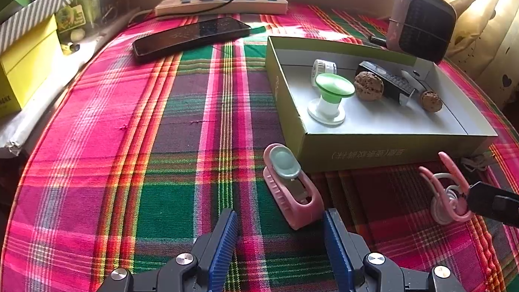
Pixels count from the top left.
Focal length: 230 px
**Question:** If you faced the camera, which of your ears, left or right, would be farther from the green box at 348,143?
**Answer:** right

**Question:** If a curtain were drawn across the photo starting from the right edge, would the green box at 348,143 be hidden before the centre is?
**Answer:** yes

**Question:** If the wrist camera rolled 180 degrees about its lens axis, on which side of the pink clip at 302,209 would the black phone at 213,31 appear, left or right?
**Answer:** right

**Question:** An arrow in the image starts at the black phone and ends at the pink clip. Ignoring vertical movement, which way does it point, left or right?
**Answer:** right

**Question:** With equal real widths, which would appear wider in the image: the white power strip or the pink clip?
**Answer:** the pink clip

